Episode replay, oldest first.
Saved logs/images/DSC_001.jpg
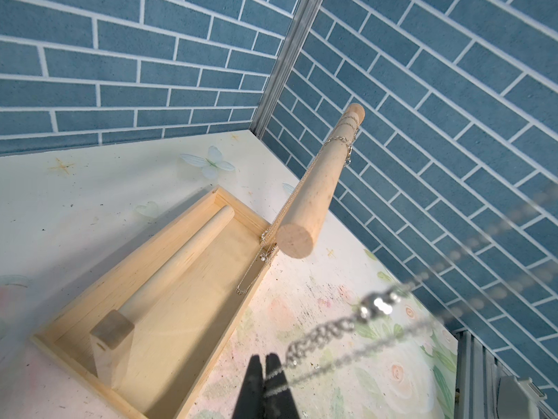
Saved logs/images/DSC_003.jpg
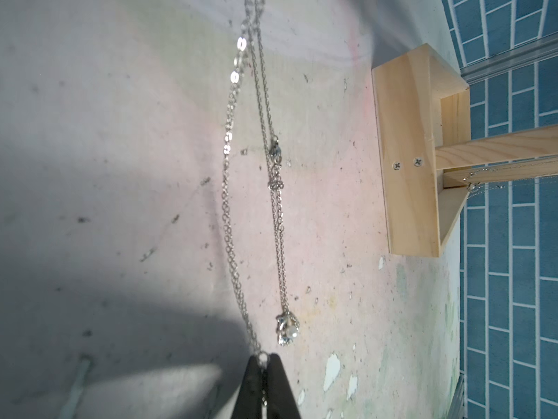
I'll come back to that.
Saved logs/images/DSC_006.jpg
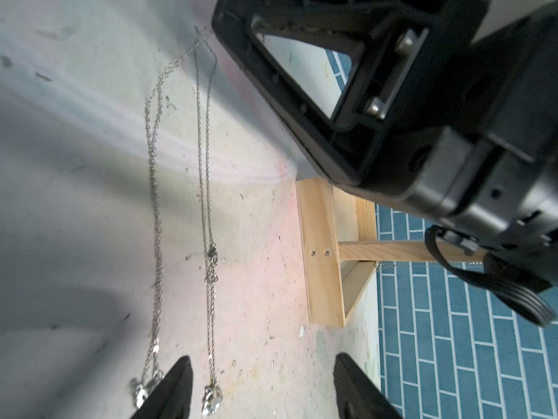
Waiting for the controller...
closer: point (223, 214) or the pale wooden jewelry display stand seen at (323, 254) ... Point (223, 214).
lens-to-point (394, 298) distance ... 27.9 inches.
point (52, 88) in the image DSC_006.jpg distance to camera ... 3.2 inches.
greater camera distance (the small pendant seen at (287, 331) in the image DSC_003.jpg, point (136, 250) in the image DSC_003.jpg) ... The small pendant seen at (287, 331) in the image DSC_003.jpg.
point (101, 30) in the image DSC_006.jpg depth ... 3.9 inches.
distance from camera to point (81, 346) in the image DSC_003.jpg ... 2.2 inches.
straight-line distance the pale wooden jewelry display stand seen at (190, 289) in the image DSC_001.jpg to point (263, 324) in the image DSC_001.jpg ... 4.5 inches.
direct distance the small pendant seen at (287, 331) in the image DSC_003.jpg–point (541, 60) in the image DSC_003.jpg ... 32.6 inches.
